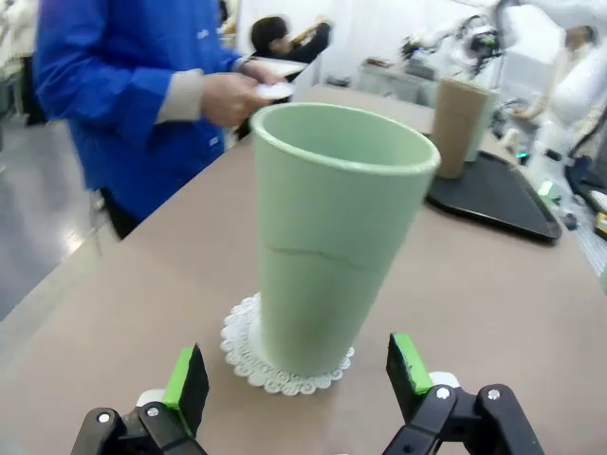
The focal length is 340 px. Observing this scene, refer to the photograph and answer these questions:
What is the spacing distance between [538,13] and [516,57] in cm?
112.7

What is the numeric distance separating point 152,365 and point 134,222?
1.443 ft

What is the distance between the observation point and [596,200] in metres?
0.948

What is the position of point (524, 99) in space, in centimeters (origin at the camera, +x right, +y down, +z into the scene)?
(166.6, -97.9, 204.3)

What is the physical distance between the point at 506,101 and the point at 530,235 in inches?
92.24

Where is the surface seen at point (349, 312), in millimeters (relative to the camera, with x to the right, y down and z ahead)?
(26, 44, 181)

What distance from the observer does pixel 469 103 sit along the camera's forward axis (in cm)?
45.3

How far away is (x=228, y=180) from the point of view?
0.427 meters

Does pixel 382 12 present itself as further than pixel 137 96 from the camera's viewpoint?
Yes

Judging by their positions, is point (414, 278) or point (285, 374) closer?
point (285, 374)

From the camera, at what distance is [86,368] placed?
19.4cm

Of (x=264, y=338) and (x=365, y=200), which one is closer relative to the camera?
(x=365, y=200)

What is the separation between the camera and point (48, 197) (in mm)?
1699

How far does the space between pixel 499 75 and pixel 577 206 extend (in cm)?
163.2

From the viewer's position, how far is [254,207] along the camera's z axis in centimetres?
38.7

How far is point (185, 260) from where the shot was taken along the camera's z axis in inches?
11.84

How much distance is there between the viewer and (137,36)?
420 mm
